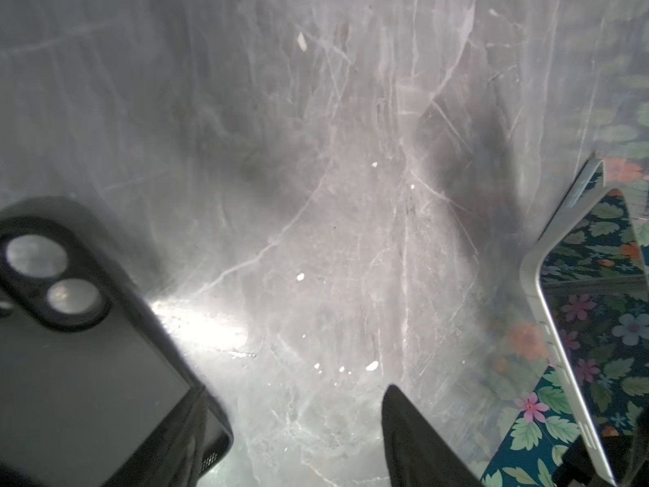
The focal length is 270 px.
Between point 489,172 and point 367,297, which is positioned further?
point 489,172

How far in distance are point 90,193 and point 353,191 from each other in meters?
0.12

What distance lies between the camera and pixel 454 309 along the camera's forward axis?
0.28 metres

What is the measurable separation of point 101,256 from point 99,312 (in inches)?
0.86

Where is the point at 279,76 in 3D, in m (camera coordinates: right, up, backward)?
(-0.019, 0.065, -0.111)

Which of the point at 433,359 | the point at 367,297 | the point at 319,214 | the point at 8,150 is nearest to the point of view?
the point at 8,150

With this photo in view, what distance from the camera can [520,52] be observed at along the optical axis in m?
0.21

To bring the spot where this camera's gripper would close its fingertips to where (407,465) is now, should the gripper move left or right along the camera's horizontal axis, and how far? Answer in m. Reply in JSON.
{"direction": "right", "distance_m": 0.034}

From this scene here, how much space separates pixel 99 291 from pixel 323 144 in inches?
4.41

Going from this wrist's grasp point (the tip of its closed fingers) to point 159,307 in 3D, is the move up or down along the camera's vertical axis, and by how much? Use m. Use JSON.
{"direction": "up", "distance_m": 0.026}

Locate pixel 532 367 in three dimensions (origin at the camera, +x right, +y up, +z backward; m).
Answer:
(0.412, -0.232, -0.584)

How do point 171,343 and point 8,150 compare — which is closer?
point 8,150

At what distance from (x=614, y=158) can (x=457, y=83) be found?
1.320 ft

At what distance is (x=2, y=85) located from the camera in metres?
0.07

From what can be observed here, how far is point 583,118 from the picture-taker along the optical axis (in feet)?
1.03

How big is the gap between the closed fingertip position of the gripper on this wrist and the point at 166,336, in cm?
6.6

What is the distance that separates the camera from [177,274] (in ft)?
0.36

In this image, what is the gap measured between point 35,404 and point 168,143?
107 mm

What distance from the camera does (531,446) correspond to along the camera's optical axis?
0.66 meters

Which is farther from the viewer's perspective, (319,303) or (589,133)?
(589,133)

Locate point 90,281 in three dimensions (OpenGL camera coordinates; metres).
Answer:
(-0.087, -0.013, -0.092)

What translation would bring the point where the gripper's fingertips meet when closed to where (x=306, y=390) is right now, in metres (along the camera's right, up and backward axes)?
(-0.003, -0.043, -0.093)

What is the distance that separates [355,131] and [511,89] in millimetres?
151

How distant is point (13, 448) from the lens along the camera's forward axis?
92 mm

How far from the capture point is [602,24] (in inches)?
10.56

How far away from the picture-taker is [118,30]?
0.08m

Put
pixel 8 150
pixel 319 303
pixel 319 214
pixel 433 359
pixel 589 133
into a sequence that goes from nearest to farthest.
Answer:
pixel 8 150 < pixel 319 214 < pixel 319 303 < pixel 433 359 < pixel 589 133
